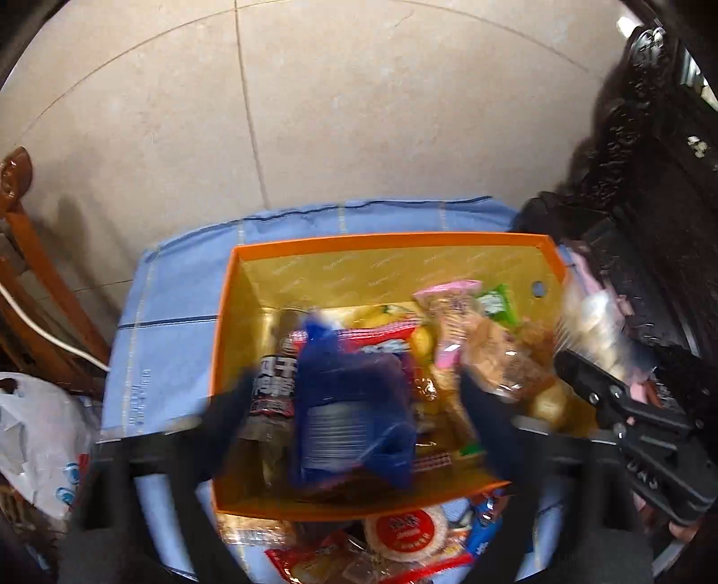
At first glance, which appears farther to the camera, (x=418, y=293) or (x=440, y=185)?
(x=440, y=185)

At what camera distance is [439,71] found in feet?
0.747

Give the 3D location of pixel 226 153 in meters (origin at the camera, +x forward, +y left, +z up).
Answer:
(0.283, 0.161, 0.178)

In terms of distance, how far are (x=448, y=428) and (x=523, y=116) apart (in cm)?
39.9

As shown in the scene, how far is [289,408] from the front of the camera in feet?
0.615

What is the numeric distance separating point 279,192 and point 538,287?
1.166 feet

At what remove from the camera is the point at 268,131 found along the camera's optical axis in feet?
0.893

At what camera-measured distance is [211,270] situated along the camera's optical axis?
34.9 cm

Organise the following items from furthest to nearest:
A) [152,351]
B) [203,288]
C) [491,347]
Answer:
[203,288]
[152,351]
[491,347]

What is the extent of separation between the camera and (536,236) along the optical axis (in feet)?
0.833

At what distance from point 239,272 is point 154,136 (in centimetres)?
22.9

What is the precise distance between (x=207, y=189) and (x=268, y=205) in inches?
3.62

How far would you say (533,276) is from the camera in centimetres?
28.4

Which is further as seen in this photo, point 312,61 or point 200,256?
point 200,256

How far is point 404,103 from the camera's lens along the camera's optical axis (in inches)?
10.40

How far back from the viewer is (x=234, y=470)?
149 millimetres

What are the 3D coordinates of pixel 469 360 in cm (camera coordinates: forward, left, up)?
(21.2, -9.4, -5.3)

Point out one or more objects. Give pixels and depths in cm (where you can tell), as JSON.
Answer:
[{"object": "orange box", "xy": [453, 241], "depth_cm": 25.4}, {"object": "blue tablecloth", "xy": [170, 297], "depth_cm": 32.2}, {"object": "blue snack bag", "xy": [349, 404]}, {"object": "wooden chair", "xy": [51, 267]}, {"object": "white plastic bag", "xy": [35, 440]}]
